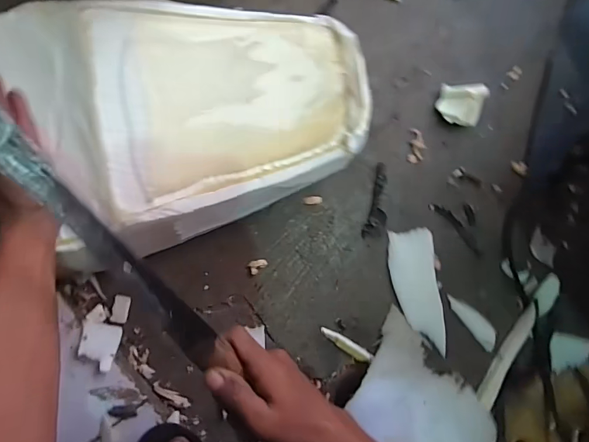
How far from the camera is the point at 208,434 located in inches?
21.90

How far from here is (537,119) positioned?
0.593 metres

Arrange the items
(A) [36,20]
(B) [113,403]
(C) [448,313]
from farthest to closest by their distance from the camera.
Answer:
(C) [448,313] → (B) [113,403] → (A) [36,20]

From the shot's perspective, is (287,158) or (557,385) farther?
(557,385)

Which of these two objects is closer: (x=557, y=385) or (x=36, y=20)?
(x=36, y=20)

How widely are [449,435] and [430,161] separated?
0.378m

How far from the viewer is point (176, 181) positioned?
42.6 cm

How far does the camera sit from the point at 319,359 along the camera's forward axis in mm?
566

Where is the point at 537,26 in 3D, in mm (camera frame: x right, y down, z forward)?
(351, -280, 585)

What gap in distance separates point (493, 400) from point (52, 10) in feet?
2.384

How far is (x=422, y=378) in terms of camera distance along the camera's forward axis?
1.843 ft

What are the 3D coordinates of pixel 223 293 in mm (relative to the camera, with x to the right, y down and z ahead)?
(-96, 98, 551)

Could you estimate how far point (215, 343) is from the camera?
0.356 meters

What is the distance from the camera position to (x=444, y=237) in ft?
1.875

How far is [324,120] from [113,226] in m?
0.252

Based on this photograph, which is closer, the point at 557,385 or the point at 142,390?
the point at 142,390

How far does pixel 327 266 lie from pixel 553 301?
338mm

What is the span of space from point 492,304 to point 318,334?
0.847 ft

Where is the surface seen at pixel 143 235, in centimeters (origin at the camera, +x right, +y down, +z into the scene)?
(-18.2, 1.8, 49.3)

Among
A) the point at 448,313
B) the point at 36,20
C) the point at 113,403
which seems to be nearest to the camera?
the point at 36,20

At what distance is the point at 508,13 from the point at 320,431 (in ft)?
1.975

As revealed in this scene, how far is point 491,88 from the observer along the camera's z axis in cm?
58.2

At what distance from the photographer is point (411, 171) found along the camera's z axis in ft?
1.871
